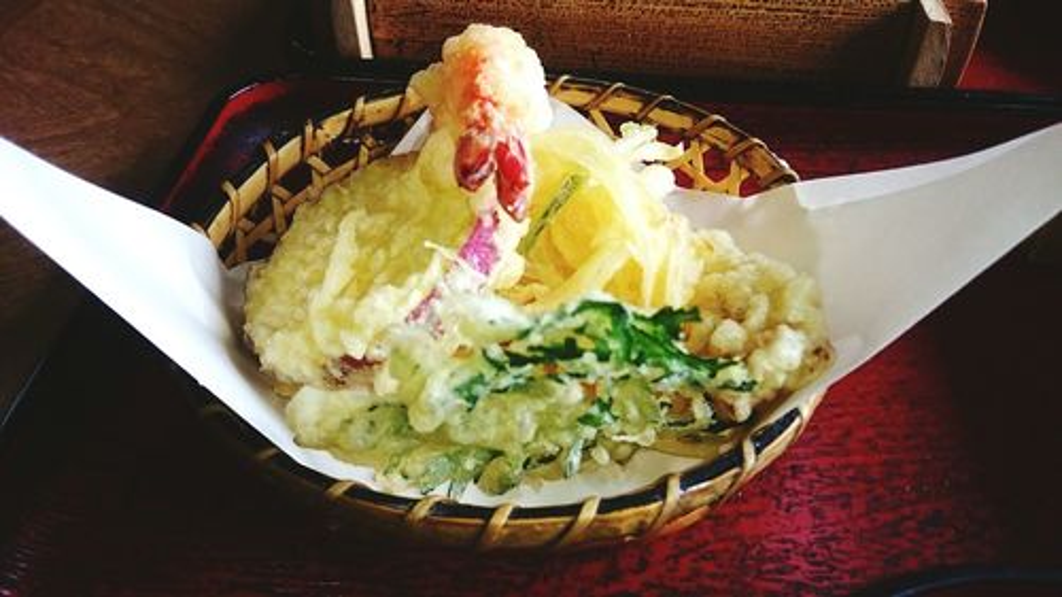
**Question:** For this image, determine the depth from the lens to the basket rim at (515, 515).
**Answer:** 43.6 centimetres

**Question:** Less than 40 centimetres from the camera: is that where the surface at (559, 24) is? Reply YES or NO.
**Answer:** NO

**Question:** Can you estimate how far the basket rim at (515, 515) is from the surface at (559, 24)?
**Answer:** 27.8 centimetres

